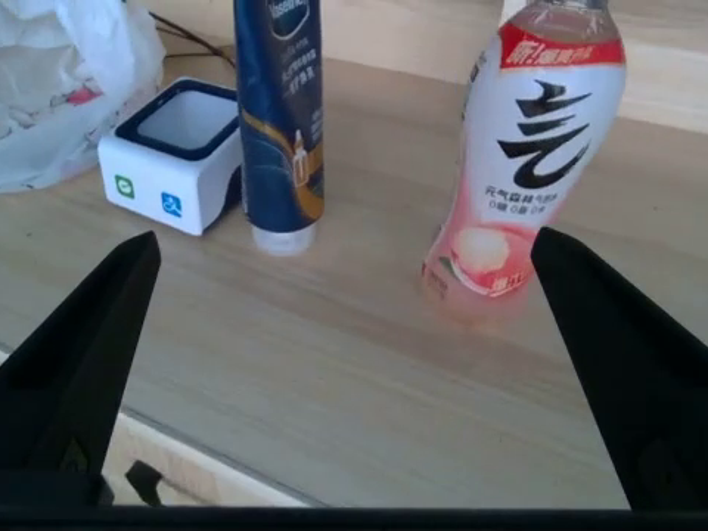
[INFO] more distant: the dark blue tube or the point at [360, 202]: The point at [360, 202].
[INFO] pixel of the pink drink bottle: [525, 162]
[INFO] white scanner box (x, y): [174, 179]
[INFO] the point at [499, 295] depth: 27.8 cm.
